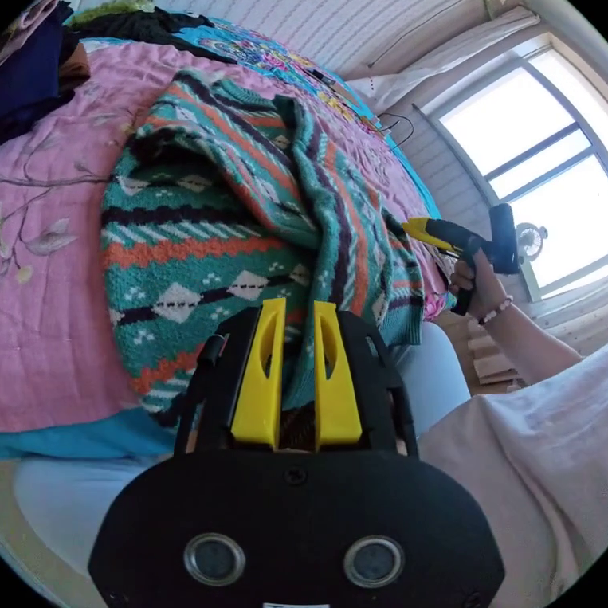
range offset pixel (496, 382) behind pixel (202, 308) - 999 mm
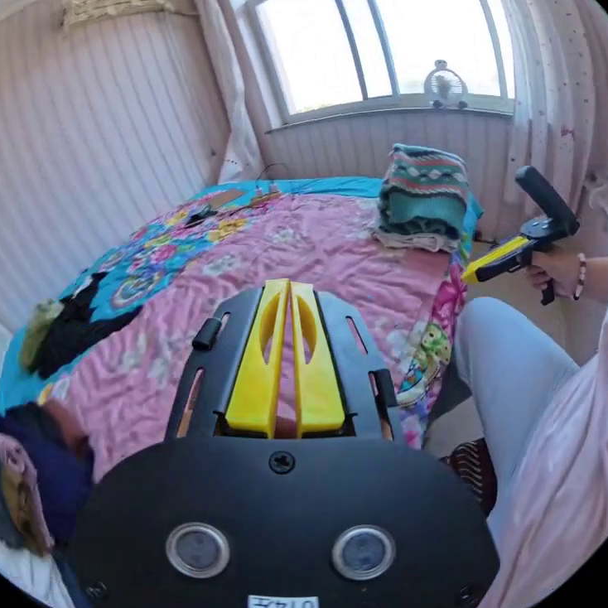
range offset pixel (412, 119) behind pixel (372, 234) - 395 mm
